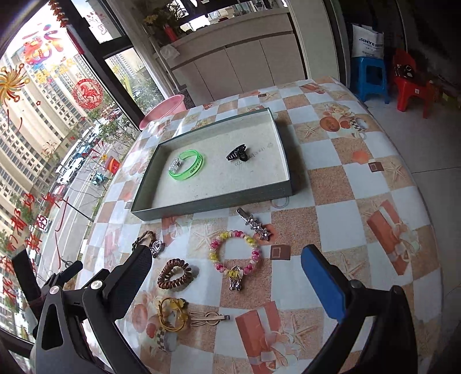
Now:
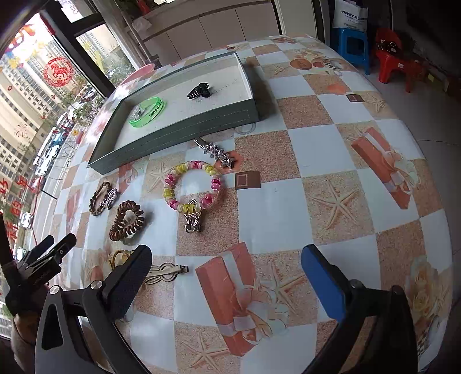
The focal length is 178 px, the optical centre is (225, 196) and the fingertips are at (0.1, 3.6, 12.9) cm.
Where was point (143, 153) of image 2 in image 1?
[187, 212]
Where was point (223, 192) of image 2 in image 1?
[260, 262]
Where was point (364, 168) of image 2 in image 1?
[373, 242]
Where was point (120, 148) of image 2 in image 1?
[164, 205]
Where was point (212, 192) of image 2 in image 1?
[252, 262]
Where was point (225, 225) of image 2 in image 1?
[260, 288]
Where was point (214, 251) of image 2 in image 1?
[250, 305]
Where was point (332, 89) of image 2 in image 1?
[356, 157]
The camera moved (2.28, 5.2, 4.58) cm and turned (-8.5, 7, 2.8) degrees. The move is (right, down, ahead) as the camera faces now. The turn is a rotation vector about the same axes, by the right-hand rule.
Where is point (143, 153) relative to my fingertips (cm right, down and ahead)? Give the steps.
In image 1: (187, 212)
Lens distortion: too large to triangulate
Depth by eye: about 23.6 cm
Right of the camera: about -12.1 cm
Down from the camera: about -6.4 cm
Offset = (right, down, depth) - fingertips = (-12.1, -6.4, 23.6) - (0.1, 3.6, 12.9) = (-12.2, -10.0, 10.7) cm
Between the fingers? no
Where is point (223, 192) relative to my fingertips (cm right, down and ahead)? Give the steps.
In image 1: (260, 262)
Lens distortion: too large to triangulate
Depth by eye: about 17.7 cm
Right of the camera = (x - centre x) * depth / focal length = (223 - 225) * 17.7 / 178 = -0.2 cm
Down from the camera = (y - centre y) * depth / focal length = (192 - 196) * 17.7 / 178 = -0.4 cm
Offset = (right, down, depth) - fingertips = (-0.2, -0.4, 17.7) - (0.1, 3.6, 12.9) = (-0.3, -4.0, 4.8) cm
Between the fingers? no
